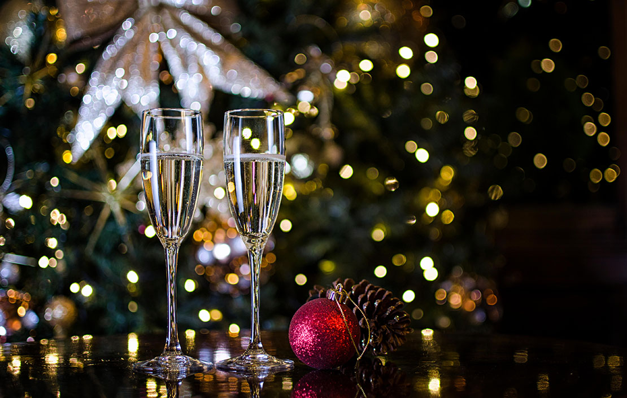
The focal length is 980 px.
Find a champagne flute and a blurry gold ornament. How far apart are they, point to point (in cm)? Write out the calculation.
Champagne flute: at (170, 211), depth ≈ 81.5 cm
Blurry gold ornament: at (60, 314), depth ≈ 157.4 cm
Difference in the image plane ≈ 33.5 cm
Depth difference = 157.4 - 81.5 = 75.9 cm
Total distance = √(difference in the image plane² + depth difference²) = √(33.5² + 75.9²) = 83.0 cm
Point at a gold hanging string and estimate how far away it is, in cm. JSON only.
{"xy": [344, 295], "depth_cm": 87.0}
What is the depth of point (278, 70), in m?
1.726
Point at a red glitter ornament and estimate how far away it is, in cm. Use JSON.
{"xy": [323, 333], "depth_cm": 79.6}
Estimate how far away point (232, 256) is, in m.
1.674
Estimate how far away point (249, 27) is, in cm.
171.3
